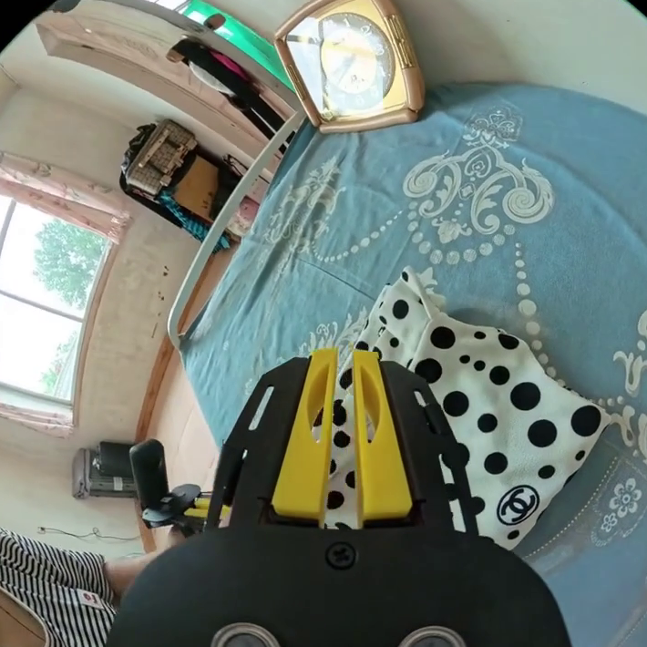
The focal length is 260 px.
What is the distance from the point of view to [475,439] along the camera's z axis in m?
0.21

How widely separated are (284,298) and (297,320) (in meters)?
0.08

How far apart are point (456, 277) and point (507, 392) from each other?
0.562 feet

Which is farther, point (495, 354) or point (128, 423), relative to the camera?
point (128, 423)

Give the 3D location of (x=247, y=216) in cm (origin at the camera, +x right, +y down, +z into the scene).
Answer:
(-64.9, -91.6, 205.9)

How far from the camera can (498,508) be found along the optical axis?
6.52 inches

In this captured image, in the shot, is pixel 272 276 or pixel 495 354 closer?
pixel 495 354

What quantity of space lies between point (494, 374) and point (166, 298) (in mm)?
3368

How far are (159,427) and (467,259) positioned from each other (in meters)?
3.96

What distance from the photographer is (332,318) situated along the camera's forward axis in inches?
17.52

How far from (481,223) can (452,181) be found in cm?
11.0

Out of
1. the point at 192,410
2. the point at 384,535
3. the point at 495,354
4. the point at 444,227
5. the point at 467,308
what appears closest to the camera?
the point at 384,535

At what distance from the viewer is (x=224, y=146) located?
1660mm

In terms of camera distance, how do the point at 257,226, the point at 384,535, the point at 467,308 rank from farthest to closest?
1. the point at 257,226
2. the point at 467,308
3. the point at 384,535

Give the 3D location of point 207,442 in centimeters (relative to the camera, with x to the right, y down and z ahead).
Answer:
(-101.9, 97.9, 191.5)

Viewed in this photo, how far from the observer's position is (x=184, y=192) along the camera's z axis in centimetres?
184.4

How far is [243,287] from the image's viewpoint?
2.300 feet

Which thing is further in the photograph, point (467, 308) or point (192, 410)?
point (192, 410)

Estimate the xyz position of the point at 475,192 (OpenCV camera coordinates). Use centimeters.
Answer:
(23.0, -21.3, 33.2)

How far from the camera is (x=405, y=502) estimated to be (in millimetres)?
54

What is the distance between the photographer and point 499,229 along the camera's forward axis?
29.2cm

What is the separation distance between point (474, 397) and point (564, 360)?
0.379 ft

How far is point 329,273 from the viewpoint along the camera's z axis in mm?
489
